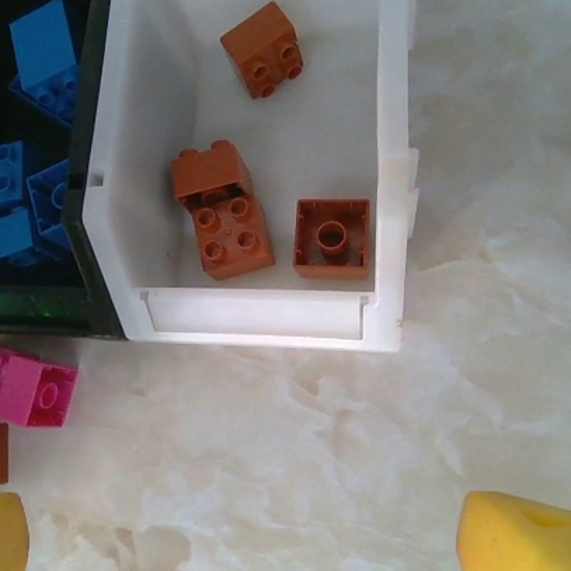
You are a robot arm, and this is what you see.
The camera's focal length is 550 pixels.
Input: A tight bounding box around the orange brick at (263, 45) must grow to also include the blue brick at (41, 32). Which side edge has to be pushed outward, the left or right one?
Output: left
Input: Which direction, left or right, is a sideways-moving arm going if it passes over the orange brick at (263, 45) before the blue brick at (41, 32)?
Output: left
